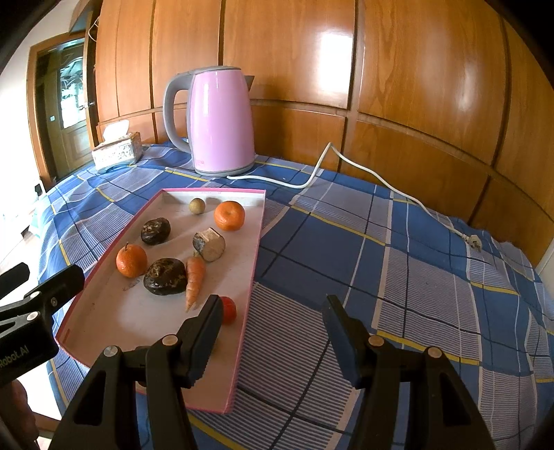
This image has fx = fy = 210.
* **pixel 228,417 vs pixel 349,243 nearer:** pixel 228,417
* **pixel 265,395 vs pixel 401,227 nearer:** pixel 265,395
* **pixel 265,323 vs pixel 307,87 nearer:** pixel 265,323
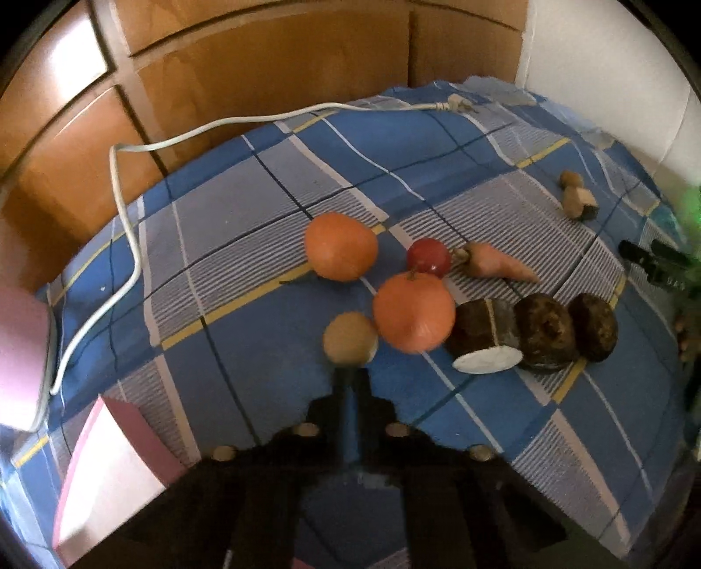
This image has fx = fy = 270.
* **pixel 359,342 vs pixel 236,149 nearer:** pixel 359,342
* **pixel 472,320 vs pixel 518,168 nearer:** pixel 472,320
* **pixel 276,166 vs pixel 274,247 nearer:** pixel 274,247
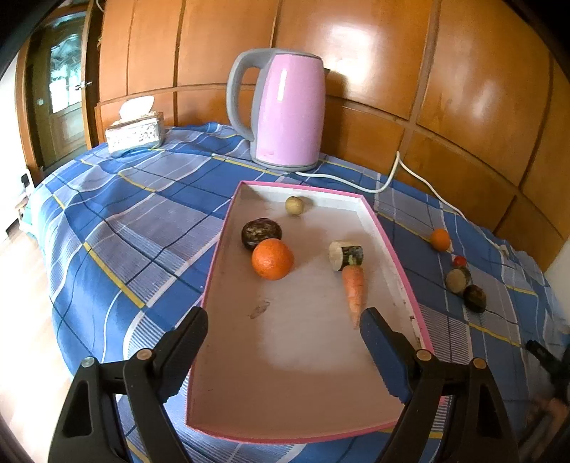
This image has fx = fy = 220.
* **pixel 313,190 vs pixel 435,307 nearer:** pixel 435,307
* **pixel 356,267 vs pixel 170,150 nearer:** pixel 356,267
* **pixel 197,239 vs pixel 309,122 nearer:** pixel 197,239
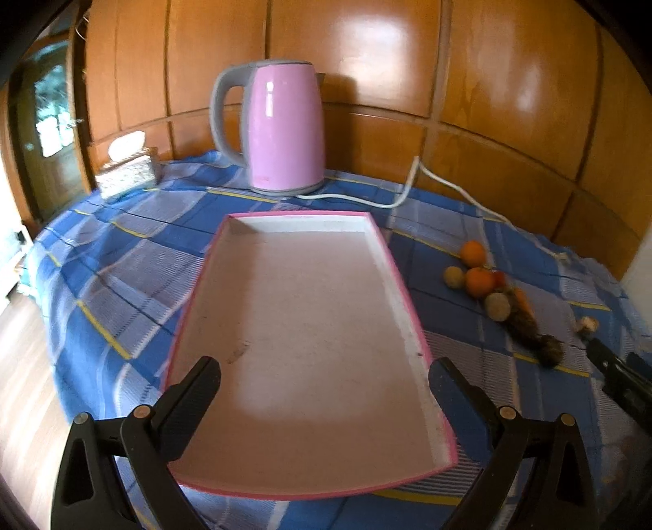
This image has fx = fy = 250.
* **pixel 375,492 vs pixel 299,179 nearer:** pixel 375,492
* **pixel 446,335 vs pixel 376,105 nearer:** pixel 446,335
* **pixel 404,266 vs pixel 312,341 nearer:** pixel 312,341
